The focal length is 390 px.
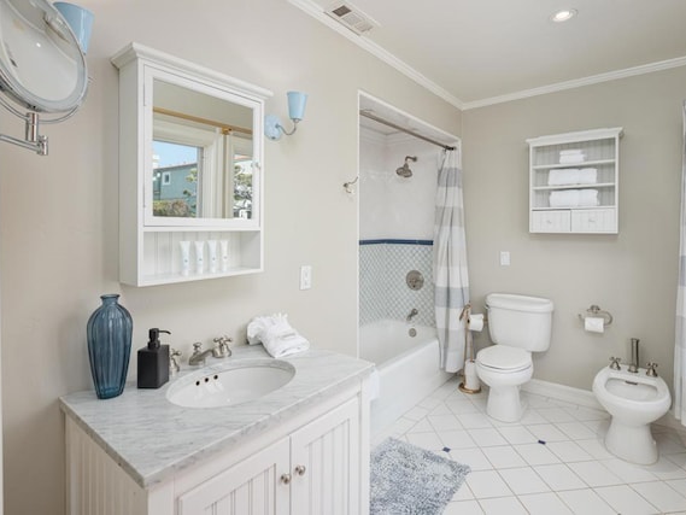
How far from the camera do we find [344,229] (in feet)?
7.44

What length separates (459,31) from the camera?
2250mm

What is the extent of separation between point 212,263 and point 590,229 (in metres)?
2.61

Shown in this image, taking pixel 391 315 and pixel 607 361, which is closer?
pixel 607 361

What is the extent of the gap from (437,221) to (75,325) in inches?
106

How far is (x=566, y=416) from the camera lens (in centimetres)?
281

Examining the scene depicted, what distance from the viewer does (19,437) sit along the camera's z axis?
116 centimetres

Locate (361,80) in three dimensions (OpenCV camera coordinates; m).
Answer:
(0.11, -1.07, 2.34)

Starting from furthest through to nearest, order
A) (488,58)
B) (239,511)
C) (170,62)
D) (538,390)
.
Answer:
(538,390)
(488,58)
(170,62)
(239,511)

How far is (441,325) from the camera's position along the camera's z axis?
328 cm

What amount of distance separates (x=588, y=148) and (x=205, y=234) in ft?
9.30

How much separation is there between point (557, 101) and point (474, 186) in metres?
0.90

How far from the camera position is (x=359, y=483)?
1.50 m

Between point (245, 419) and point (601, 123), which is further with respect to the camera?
point (601, 123)

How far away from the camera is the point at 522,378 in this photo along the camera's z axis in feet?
8.81

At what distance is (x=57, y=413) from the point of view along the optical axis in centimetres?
123

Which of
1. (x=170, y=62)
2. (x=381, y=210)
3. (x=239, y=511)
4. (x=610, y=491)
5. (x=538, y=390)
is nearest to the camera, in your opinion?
(x=239, y=511)

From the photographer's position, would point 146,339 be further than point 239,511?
Yes

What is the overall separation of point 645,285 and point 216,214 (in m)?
2.94

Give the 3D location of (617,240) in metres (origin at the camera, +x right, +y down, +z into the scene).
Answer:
(2.03, -0.12, 2.80)

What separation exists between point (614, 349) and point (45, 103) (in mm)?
3529

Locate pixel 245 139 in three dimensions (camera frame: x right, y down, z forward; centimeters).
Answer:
(-40, -48, 160)

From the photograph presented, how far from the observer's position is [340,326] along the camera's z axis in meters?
2.25
